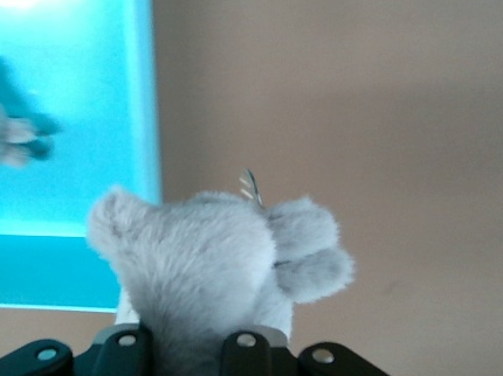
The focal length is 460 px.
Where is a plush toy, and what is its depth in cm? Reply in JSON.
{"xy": [207, 266], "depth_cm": 12.6}
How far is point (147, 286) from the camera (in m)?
0.126
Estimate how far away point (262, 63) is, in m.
0.395
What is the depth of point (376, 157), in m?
0.425
